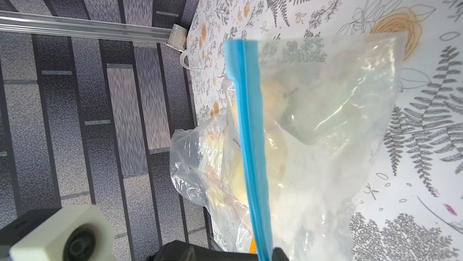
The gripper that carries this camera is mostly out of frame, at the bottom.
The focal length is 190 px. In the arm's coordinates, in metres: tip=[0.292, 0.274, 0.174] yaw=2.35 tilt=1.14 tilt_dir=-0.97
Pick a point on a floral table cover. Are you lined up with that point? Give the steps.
Floral table cover: pixel (425, 223)
Spot straight below the gripper: (408, 189)
Gap right in the picture ≈ 0.016 m
Gap up in the picture ≈ -0.022 m
Picture right, in the arm's axes = (cos(yaw), sin(yaw)) = (cos(2.35), sin(2.35)) = (-0.703, 0.711)
Picture up, in the arm's axes = (-sin(yaw), cos(yaw)) = (-0.711, -0.703)
Move = gap right * picture right + gap up * picture up = 0.016 * (-0.703, 0.711) + (-0.022) * (-0.711, -0.703) = (0.004, 0.027) m
Target = tip + move = (0.292, 0.274) + (0.004, 0.027) = (0.296, 0.301) m
Length of the move = sqrt(0.004^2 + 0.027^2) = 0.027 m
Lined up (within 0.02 m)? 0.027 >= 0.02, so no
